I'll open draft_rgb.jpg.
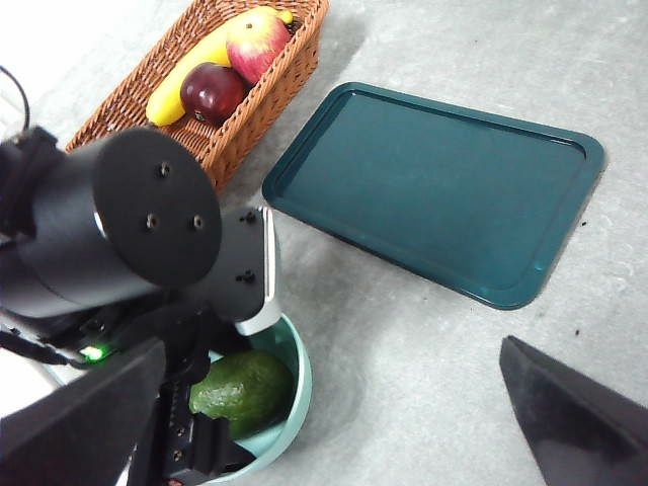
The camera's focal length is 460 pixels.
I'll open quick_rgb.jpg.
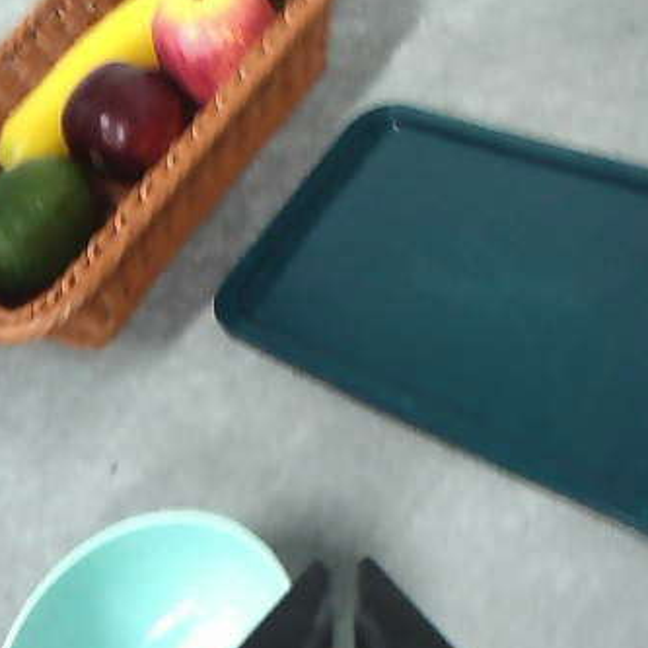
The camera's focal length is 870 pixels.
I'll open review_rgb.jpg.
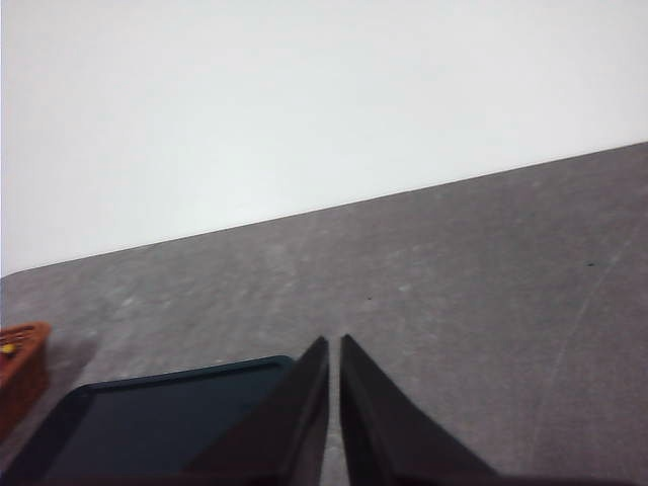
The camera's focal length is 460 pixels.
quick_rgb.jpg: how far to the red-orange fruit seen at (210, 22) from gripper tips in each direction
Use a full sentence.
The TCP reaches the red-orange fruit seen at (210, 22) after a tool-frame translation of 68mm to the left, 80mm up and 403mm forward.

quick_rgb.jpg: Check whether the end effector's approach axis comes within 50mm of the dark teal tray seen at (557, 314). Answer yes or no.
no

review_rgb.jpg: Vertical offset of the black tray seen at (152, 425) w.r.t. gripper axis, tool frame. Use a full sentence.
For the arm to point straight at the black tray seen at (152, 425), its up/down shift in the gripper's own frame is 239mm down.

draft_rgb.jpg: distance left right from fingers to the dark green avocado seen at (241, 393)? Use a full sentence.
The lateral shift required before the jaws line up with the dark green avocado seen at (241, 393) is 59mm to the left.

